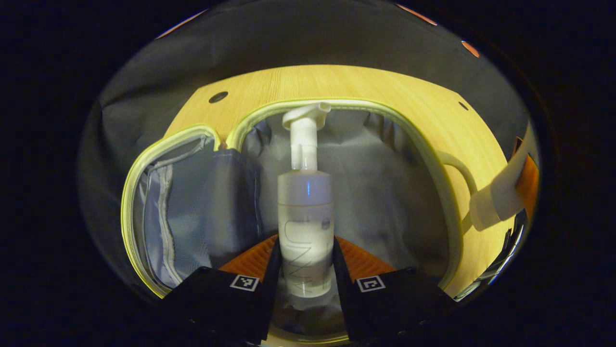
Comparing the pump bottle at pixel (305, 211) and point (434, 134), the more distant object is point (434, 134).
Looking at point (227, 201) and point (347, 290), the camera sits closer to point (347, 290).
Between point (420, 124) and point (271, 168), the nearer to the camera turns out to be point (271, 168).
